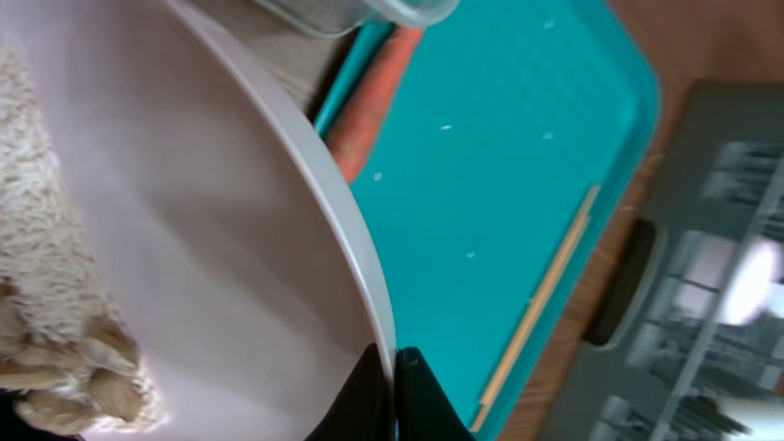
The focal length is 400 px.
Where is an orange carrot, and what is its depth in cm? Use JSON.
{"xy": [355, 129], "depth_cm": 22.8}
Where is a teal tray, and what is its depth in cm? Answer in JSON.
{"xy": [521, 121], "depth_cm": 31.9}
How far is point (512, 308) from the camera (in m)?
0.376
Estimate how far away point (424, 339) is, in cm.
33.0
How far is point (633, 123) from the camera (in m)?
0.387
